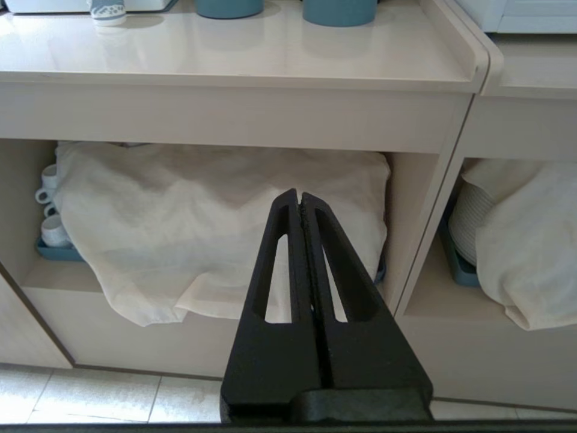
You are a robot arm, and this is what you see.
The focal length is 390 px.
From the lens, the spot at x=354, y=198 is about 30.9in away.
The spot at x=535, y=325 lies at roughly 30.9in from the camera.
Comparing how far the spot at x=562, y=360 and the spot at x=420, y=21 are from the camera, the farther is the spot at x=562, y=360.
